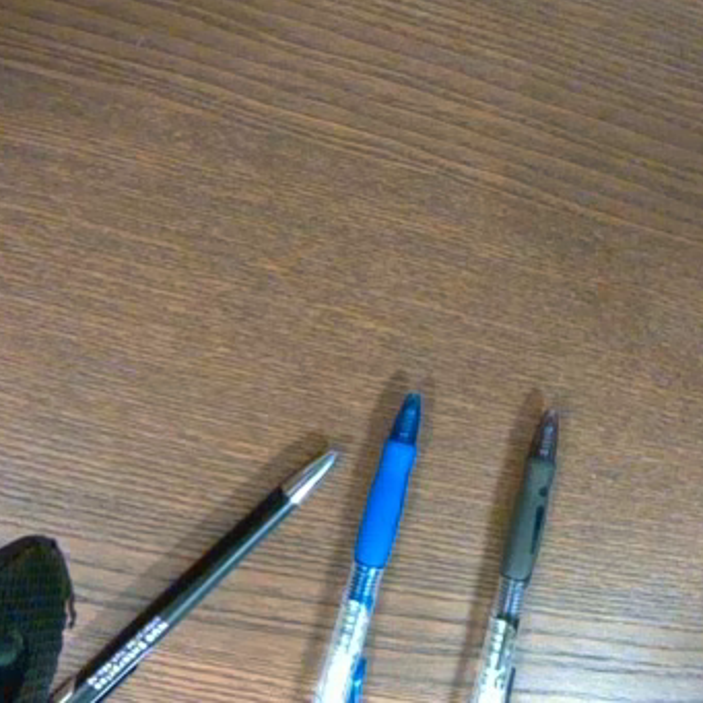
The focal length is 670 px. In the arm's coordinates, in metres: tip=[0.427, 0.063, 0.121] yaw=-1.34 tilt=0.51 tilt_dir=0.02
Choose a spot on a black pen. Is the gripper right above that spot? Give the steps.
Black pen: at (104, 673)
Where the gripper would land: (353, 449)
Error right in the picture ≈ -0.078 m
Error up in the picture ≈ -0.068 m
Picture right, in the arm's axes = (cos(yaw), sin(yaw)) = (cos(-1.34), sin(-1.34)) = (0.229, -0.973)
Picture up, in the arm's axes = (-sin(yaw), cos(yaw)) = (0.973, 0.229)
Move = error right × picture right + error up × picture up = -0.078 × (0.229, -0.973) + (-0.068) × (0.973, 0.229) = (-0.084, 0.060) m
Goal = tip + move = (0.427, 0.063) + (-0.084, 0.060) = (0.343, 0.123) m
Distance to move = √((-0.084)² + 0.060²) = 0.103 m
Lined up (within 0.02 m)? 0.103 ≥ 0.02, so no
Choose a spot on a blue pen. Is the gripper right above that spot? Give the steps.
Blue pen: at (343, 664)
Where the gripper would land: (353, 449)
Error right in the picture ≈ -0.003 m
Error up in the picture ≈ -0.070 m
Picture right, in the arm's axes = (cos(yaw), sin(yaw)) = (cos(-1.34), sin(-1.34)) = (0.229, -0.973)
Picture up, in the arm's axes = (-sin(yaw), cos(yaw)) = (0.973, 0.229)
Move = error right × picture right + error up × picture up = -0.003 × (0.229, -0.973) + (-0.070) × (0.973, 0.229) = (-0.069, -0.013) m
Goal = tip + move = (0.427, 0.063) + (-0.069, -0.013) = (0.358, 0.050) m
Distance to move = √((-0.069)² + (-0.013)²) = 0.070 m
Lined up (within 0.02 m)? 0.070 ≥ 0.02, so no
